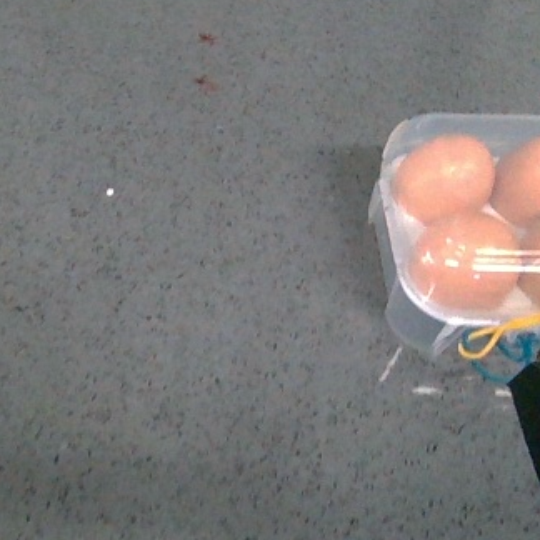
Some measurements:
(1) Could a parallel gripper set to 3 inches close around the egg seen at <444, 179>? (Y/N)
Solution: Y.
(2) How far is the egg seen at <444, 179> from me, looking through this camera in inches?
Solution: The egg seen at <444, 179> sits about 11.3 inches away.
